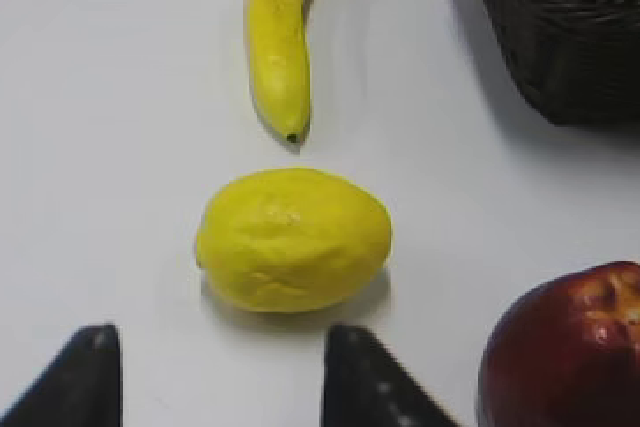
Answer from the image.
The basket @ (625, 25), the banana: which is nearer to the fingertips?
Answer: the basket
